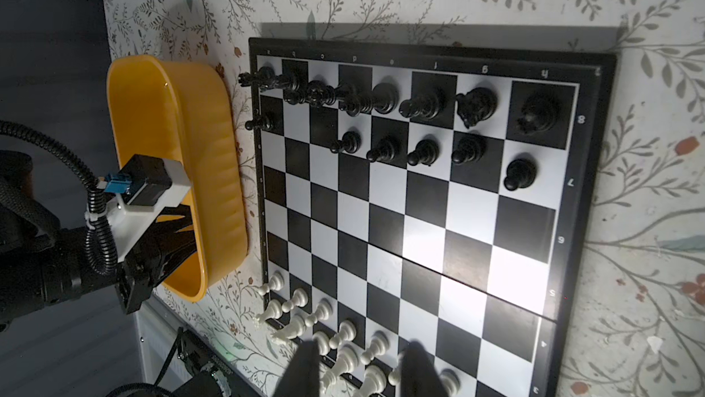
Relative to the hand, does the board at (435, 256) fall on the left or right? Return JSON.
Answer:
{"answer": "right"}
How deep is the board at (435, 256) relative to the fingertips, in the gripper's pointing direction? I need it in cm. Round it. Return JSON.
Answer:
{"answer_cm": 14}
